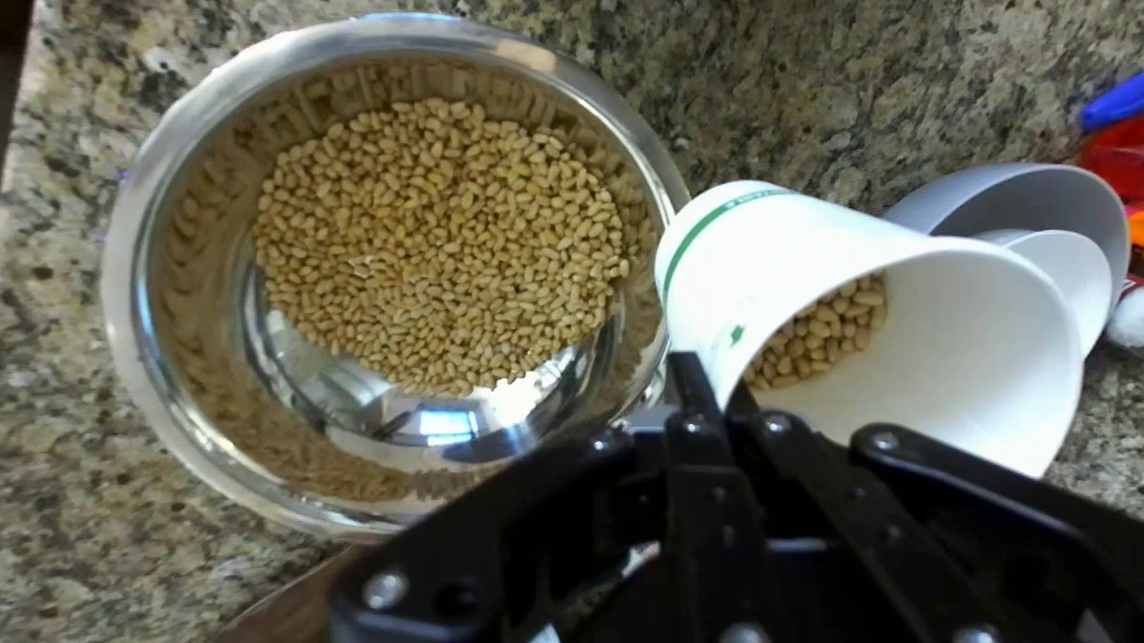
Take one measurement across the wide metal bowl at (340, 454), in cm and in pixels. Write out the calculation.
Physical size ≈ 23.1 cm
Edge pixels: (127, 385), (648, 128)
Size in the image = sqrt((648 - 127)^2 + (385 - 128)^2) = 581 px
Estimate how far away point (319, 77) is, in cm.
25.0
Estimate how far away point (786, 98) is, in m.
0.351
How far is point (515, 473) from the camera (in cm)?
11.1
